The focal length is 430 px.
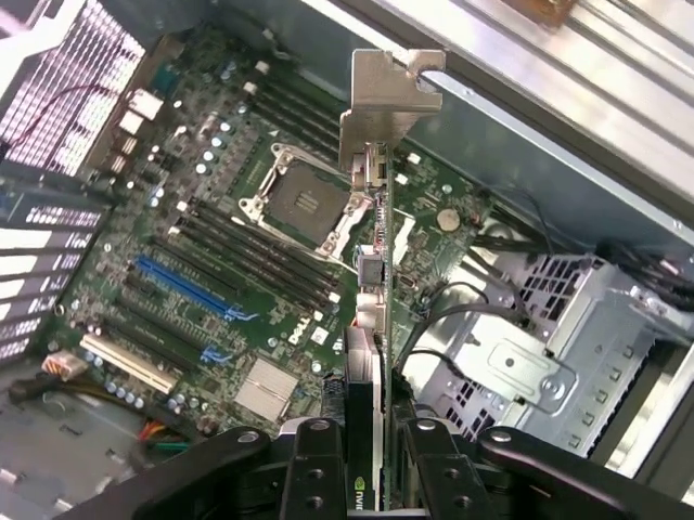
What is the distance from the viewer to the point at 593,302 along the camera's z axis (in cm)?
30.3

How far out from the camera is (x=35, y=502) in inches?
9.86

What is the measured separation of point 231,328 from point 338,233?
0.126 metres

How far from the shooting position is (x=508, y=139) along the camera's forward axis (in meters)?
0.247

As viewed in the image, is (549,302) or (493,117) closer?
(493,117)

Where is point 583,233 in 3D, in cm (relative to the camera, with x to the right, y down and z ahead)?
(19.2, -2.5, 34.3)

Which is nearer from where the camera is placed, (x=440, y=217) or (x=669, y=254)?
(x=669, y=254)

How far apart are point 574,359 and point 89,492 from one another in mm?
343

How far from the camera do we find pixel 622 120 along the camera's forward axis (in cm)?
40.1

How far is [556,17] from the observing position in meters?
0.387

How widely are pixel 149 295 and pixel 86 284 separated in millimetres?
58

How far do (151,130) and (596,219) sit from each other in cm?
35.4

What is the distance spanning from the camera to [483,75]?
225mm

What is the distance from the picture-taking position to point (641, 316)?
0.277 m

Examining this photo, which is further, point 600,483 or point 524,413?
point 524,413

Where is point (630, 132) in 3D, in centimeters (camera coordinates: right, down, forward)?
(27.0, -12.6, 40.1)

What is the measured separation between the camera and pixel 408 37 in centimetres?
22.3

